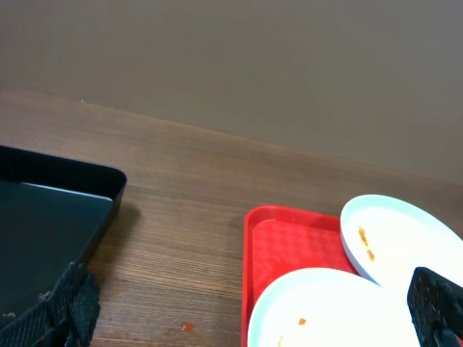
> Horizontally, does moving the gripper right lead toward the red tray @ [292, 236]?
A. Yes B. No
A
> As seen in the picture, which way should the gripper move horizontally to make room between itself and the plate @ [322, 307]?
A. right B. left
B
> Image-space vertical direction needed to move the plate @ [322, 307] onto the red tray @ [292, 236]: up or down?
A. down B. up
B
